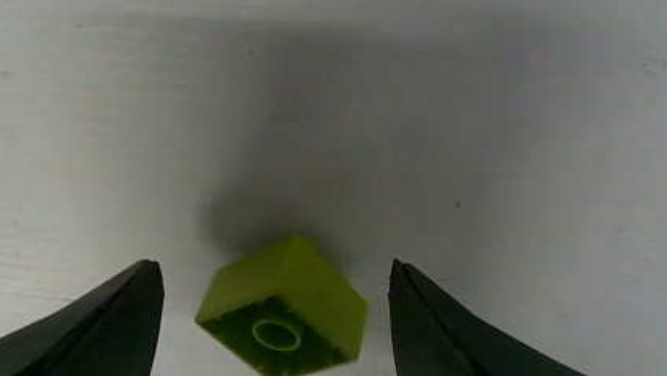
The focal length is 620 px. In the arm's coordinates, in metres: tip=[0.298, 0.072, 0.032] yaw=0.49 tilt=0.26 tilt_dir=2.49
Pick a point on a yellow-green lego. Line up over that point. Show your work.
Yellow-green lego: at (278, 305)
Spot straight below the gripper: (275, 276)
Offset right in the image ≈ 0.001 m
Offset up in the image ≈ -0.004 m
Image right, in the arm's axes = (cos(yaw), sin(yaw)) = (cos(0.49), sin(0.49)) = (0.882, 0.471)
Image up, in the arm's axes = (-sin(yaw), cos(yaw)) = (-0.471, 0.882)
Move = offset right * image right + offset up * image up = 0.001 * (0.882, 0.471) + (-0.004) * (-0.471, 0.882) = (0.003, -0.003) m
Target = tip + move = (0.298, 0.072) + (0.003, -0.003) = (0.301, 0.069) m
Length of the move = sqrt(0.003^2 + (-0.003)^2) = 0.004 m
Already lined up (within 0.02 m)? 0.004 < 0.02, so yes
